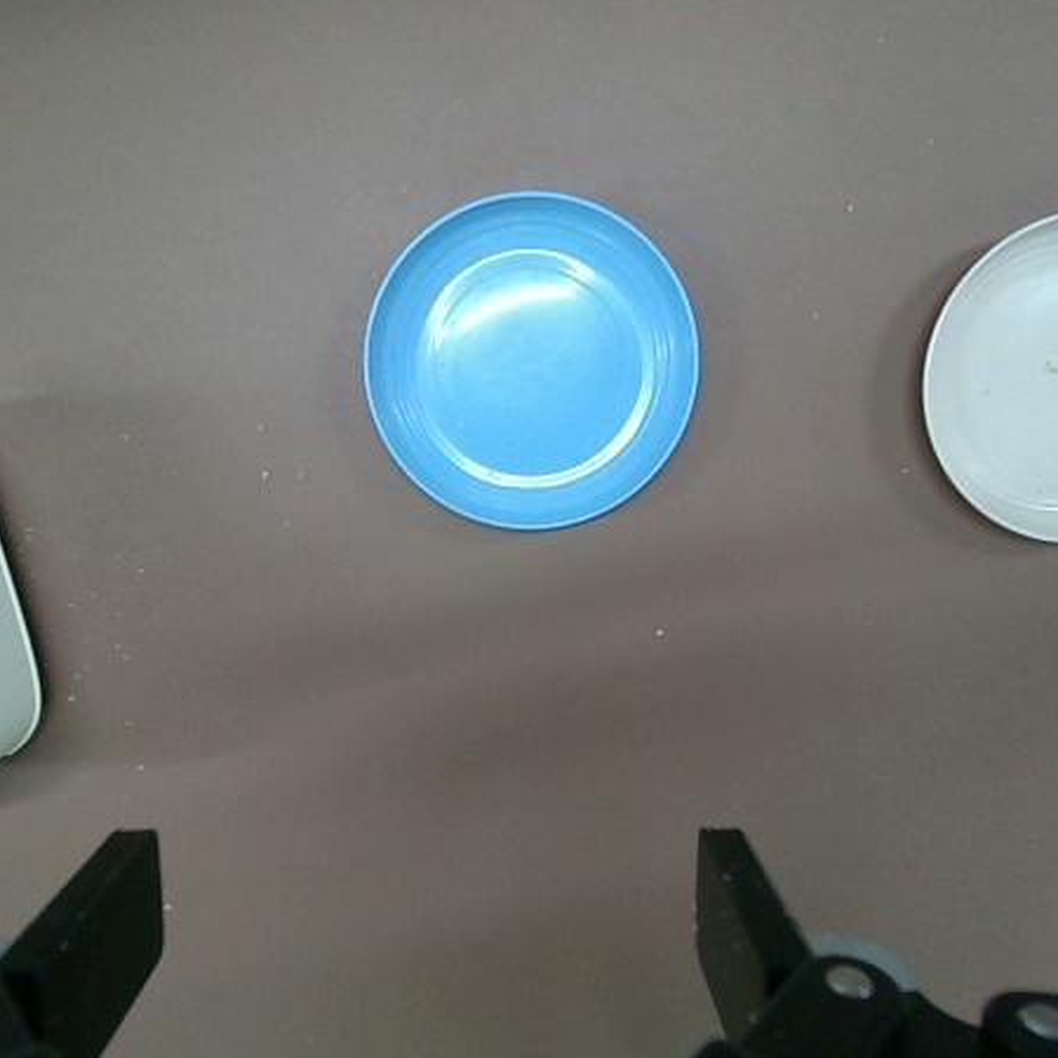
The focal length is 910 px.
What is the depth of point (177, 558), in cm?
58.4
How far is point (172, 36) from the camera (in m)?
0.542
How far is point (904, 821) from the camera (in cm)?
60.1
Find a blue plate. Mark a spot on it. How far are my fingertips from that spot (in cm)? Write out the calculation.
Where the fingertips would meet: pixel (432, 848), depth ≈ 16.4 cm
Blue plate: pixel (532, 330), depth ≈ 55.6 cm
Forward = object depth - fingertip depth = 55.6 - 16.4 = 39.2 cm
Right of the fingertips ≈ 3.6 cm
Down from the fingertips ≈ -16.8 cm
Total distance = √(forward² + right² + down²) = √(39.2² + 3.6² + (-16.8)²) = 42.8 cm
